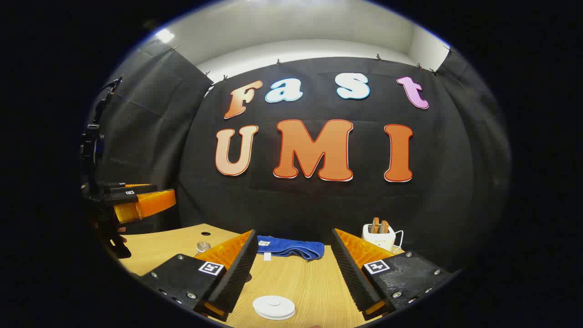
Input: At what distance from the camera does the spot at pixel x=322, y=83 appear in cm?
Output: 69.1
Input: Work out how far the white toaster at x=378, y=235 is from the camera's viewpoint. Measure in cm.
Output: 37.5
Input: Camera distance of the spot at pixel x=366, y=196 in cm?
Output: 54.9
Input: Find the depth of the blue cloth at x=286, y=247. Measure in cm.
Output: 53.2
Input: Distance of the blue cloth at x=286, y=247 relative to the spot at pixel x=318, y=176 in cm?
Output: 37.6
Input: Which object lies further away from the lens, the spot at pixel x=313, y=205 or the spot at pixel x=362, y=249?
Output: spot at pixel x=313, y=205
